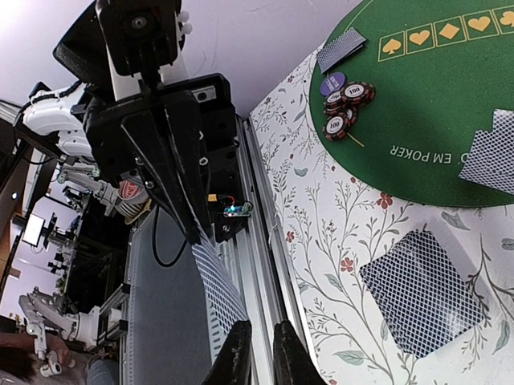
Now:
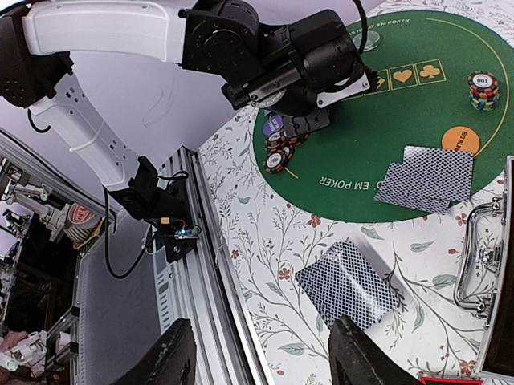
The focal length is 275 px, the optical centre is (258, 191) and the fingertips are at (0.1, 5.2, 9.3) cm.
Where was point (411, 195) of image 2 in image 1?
[504, 174]
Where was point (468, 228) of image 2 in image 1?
out of view
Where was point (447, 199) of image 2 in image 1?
out of view
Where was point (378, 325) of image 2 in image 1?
[455, 341]
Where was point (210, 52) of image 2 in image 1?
out of view
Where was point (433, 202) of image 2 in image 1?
out of view
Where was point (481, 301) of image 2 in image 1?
out of view
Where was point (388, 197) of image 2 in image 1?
[476, 175]
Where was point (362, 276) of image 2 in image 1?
[441, 277]
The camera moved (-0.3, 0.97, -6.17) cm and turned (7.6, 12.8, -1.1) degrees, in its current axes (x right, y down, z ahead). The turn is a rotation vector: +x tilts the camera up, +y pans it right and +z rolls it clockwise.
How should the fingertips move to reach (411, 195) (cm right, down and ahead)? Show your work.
Match in image 1: (504, 174)
Lens distortion: too large to triangulate
Depth by eye ≈ 26.9 cm
Right of the camera ≈ 16.8 cm
Down from the camera ≈ 0.5 cm
Offset = (right, down, depth) - fingertips = (16.8, 0.5, 26.9) - (0.1, 5.2, 9.3) = (16.7, -4.7, 17.6) cm
Would closing now pinch that exact spot? no
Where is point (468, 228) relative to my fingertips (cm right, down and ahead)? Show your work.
Match in image 1: out of view, so can't triangulate
Depth by eye ≈ 21.2 cm
Right of the camera ≈ 20.5 cm
Down from the camera ≈ 3.6 cm
Offset = (right, down, depth) - fingertips = (20.5, 3.6, 21.2) - (0.1, 5.2, 9.3) = (20.4, -1.6, 11.9) cm
Would closing now pinch that exact spot? no
